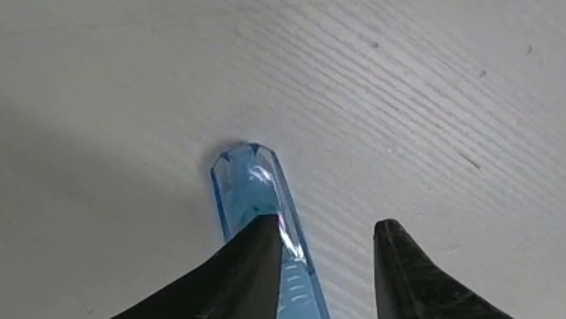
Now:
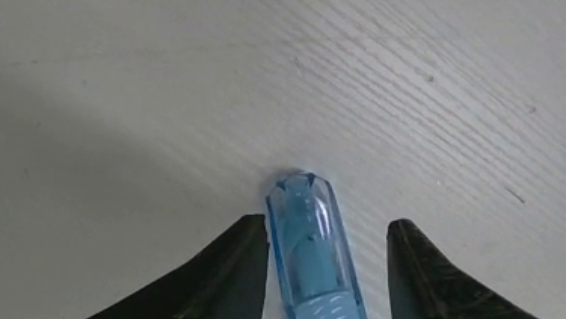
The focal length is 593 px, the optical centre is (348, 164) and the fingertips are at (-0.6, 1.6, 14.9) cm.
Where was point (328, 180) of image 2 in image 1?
[273, 150]
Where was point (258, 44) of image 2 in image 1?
[196, 15]
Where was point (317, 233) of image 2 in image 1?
[264, 203]
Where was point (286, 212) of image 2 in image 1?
[231, 184]
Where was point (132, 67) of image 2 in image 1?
[65, 42]
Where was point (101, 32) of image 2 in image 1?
[31, 7]
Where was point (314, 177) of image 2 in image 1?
[259, 147]
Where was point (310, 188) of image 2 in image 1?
[255, 158]
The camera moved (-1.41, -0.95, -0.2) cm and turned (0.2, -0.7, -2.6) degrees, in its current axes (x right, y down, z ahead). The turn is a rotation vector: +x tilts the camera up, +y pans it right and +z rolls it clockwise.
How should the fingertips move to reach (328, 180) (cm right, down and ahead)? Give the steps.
In image 1: (273, 150)
Lens distortion: small
With the camera's turn undone = (273, 150) rotated by (-0.2, 0.7, 2.6) degrees = (281, 149)
Disparity in x = 281 - 328 = -47 px
Pixels from centre = 281 - 348 = -67 px
Depth = (focal length · move right - pixels from centre · move ahead) / disparity = (593 · (-1.41) - (-67) · (-0.2)) / (-47) = (-836.13 - 13.4) / (-47) = -849.53 / (-47) = 18.1 cm
Right of the camera = (x - centre x) · depth / focal length = (328 - 348) · 18.1 / 593 = -0.6 cm
Down from the camera = (y - centre y) · depth / focal length = (180 - 164) · 18.1 / 593 = 0.5 cm
From the fingertips = (right, down, depth) - fingertips = (-0.6, 0.5, 18.1) - (-0.6, 1.6, 14.9) = (0.0, -1.1, 3.2) cm
If I closed now, would that point be between the fingertips? no
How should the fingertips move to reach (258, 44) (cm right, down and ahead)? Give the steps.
In image 1: (196, 15)
Lens distortion: small
With the camera's turn undone = (196, 15) rotated by (-0.2, 0.7, 2.6) degrees = (211, 11)
Disparity in x = 211 - 258 = -47 px
Pixels from centre = 211 - 348 = -137 px
Depth = (focal length · move right - pixels from centre · move ahead) / disparity = (593 · (-1.41) - (-137) · (-0.2)) / (-47) = (-836.13 - 27.4) / (-47) = -863.53 / (-47) = 18.4 cm
Right of the camera = (x - centre x) · depth / focal length = (258 - 348) · 18.4 / 593 = -2.8 cm
Down from the camera = (y - centre y) · depth / focal length = (44 - 164) · 18.4 / 593 = -3.7 cm
From the fingertips = (right, down, depth) - fingertips = (-2.8, -3.7, 18.4) - (-0.6, 1.6, 14.9) = (-2.2, -5.3, 3.5) cm
If I closed now, would that point be between the fingertips? no
